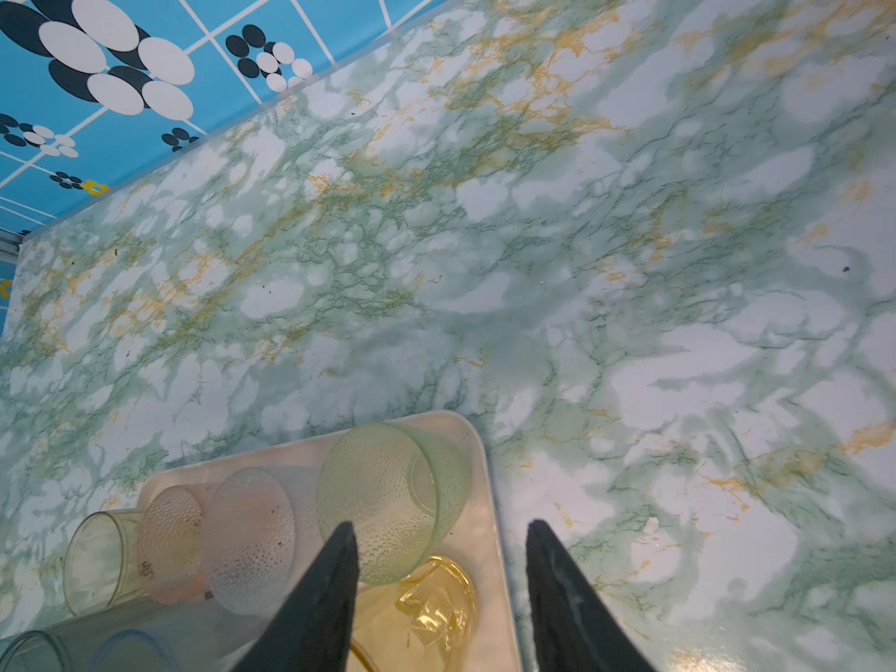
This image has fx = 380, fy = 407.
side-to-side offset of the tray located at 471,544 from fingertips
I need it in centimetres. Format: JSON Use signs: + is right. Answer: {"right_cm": 2.5}
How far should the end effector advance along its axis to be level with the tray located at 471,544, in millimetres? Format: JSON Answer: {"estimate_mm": 115}
